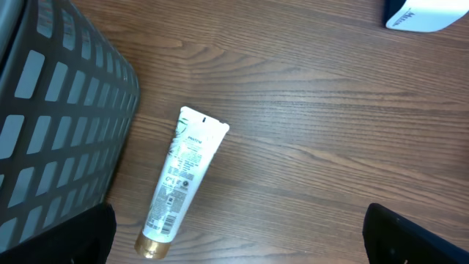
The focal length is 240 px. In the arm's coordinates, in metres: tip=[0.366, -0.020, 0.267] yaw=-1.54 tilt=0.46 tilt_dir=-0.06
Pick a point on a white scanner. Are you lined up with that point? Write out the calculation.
White scanner: pixel (429, 13)
Spot straight below the gripper: (226, 154)
Error right in the image ~ 0.276 m
Error up in the image ~ 0.199 m
Image right, in the arm's axes = (cos(yaw), sin(yaw)) = (cos(-1.54), sin(-1.54)) = (0.031, -1.000)
Image up, in the arm's axes = (-sin(yaw), cos(yaw)) = (1.000, 0.031)
Move = error right * image right + error up * image up = 0.276 * (0.031, -1.000) + 0.199 * (1.000, 0.031) = (0.208, -0.270) m
Goal = tip + move = (0.366, -0.020) + (0.208, -0.270) = (0.574, -0.290) m
Length of the move = sqrt(0.208**2 + (-0.270)**2) = 0.341 m
Lined up (within 0.02 m)? 0.341 >= 0.02, so no
